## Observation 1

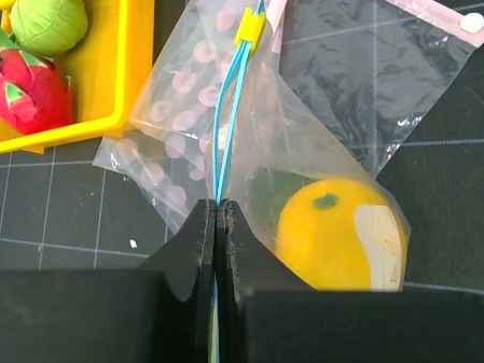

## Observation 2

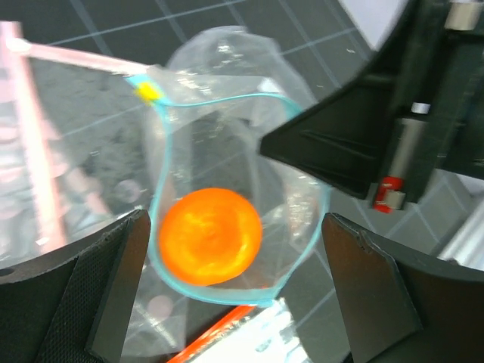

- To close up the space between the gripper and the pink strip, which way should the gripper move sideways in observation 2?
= left
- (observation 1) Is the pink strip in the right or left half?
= right
